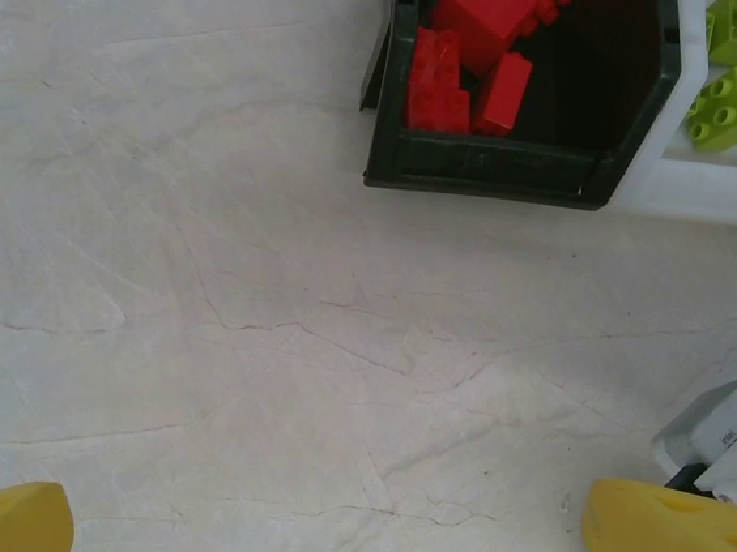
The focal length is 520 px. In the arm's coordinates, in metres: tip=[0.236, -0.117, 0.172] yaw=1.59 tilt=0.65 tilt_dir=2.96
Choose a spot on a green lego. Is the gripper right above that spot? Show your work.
Green lego: pixel (716, 116)
Where the gripper would land: (275, 446)
Offset right in the picture ≈ 0.233 m
Offset up in the picture ≈ 0.172 m
Picture right, in the arm's axes = (cos(yaw), sin(yaw)) = (cos(1.59), sin(1.59)) = (-0.019, 1.000)
Picture up, in the arm's axes = (-sin(yaw), cos(yaw)) = (-1.000, -0.019)
Move = offset right · picture right + offset up · picture up = 0.233 · (-0.019, 1.000) + 0.172 · (-1.000, -0.019) = (-0.176, 0.230) m
Target = tip + move = (0.236, -0.117) + (-0.176, 0.230) = (0.060, 0.113) m
Distance to move = √((-0.176)² + 0.230²) = 0.290 m
Lined up (within 0.02 m)? 0.290 ≥ 0.02, so no
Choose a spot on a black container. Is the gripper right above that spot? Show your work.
Black container: pixel (606, 72)
Where the gripper would land: (275, 446)
Offset right in the picture ≈ 0.150 m
Offset up in the picture ≈ 0.173 m
Picture right, in the arm's axes = (cos(yaw), sin(yaw)) = (cos(1.59), sin(1.59)) = (-0.019, 1.000)
Picture up, in the arm's axes = (-sin(yaw), cos(yaw)) = (-1.000, -0.019)
Move = offset right · picture right + offset up · picture up = 0.150 · (-0.019, 1.000) + 0.173 · (-1.000, -0.019) = (-0.176, 0.147) m
Target = tip + move = (0.236, -0.117) + (-0.176, 0.147) = (0.060, 0.030) m
Distance to move = √((-0.176)² + 0.147²) = 0.229 m
Lined up (within 0.02 m)? 0.229 ≥ 0.02, so no
